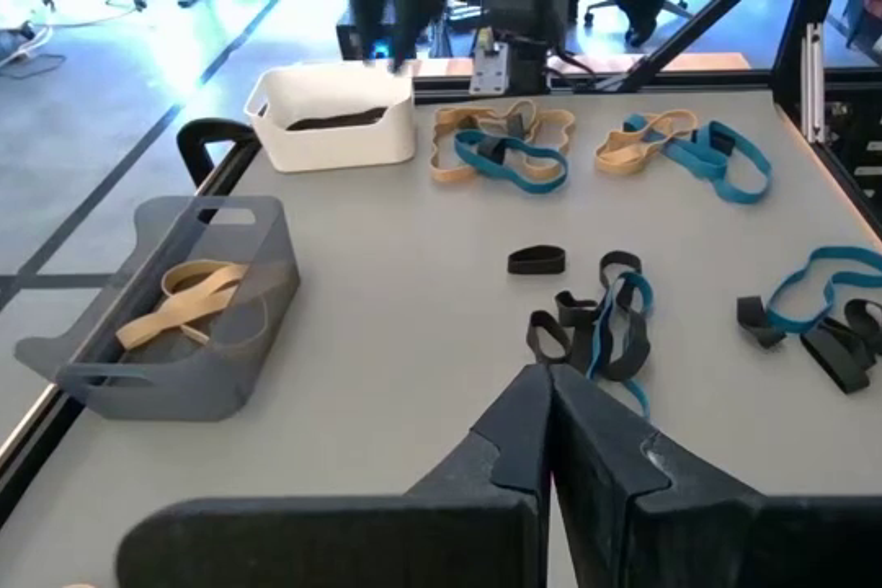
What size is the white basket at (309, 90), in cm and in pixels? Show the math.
Physical size ≈ 18.5 cm
Opposite edges: (251, 121), (412, 109)
Size in pixels = sqrt((412 - 251)^2 + (121 - 109)^2) = 161 px
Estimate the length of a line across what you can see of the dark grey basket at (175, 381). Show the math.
Physical size ≈ 21.2 cm
Opposite edges: (96, 411), (281, 206)
Size in pixels = sqrt((281 - 96)^2 + (411 - 206)^2) = 276 px
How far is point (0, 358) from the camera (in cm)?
156.7
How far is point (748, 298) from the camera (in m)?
0.452
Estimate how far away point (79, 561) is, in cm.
33.4
